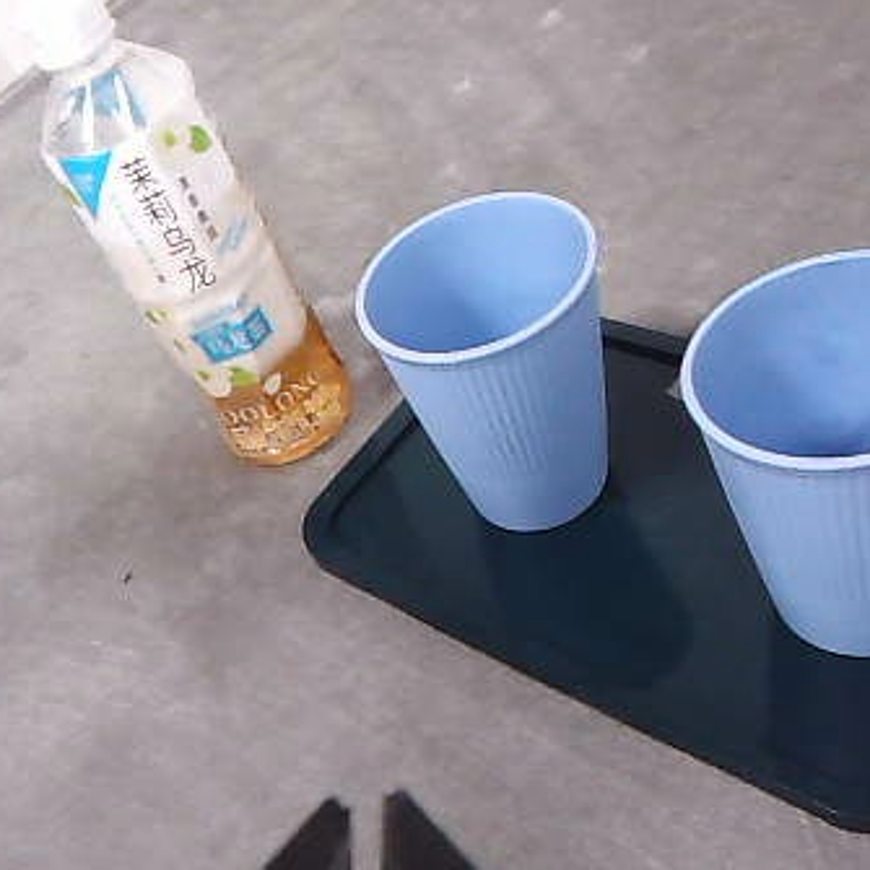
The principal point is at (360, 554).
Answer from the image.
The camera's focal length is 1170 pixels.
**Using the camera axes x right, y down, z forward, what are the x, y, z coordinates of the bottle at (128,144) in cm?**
(-8.1, -14.3, 40.8)

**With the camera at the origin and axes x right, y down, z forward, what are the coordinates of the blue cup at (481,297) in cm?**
(4.5, -9.6, 43.5)

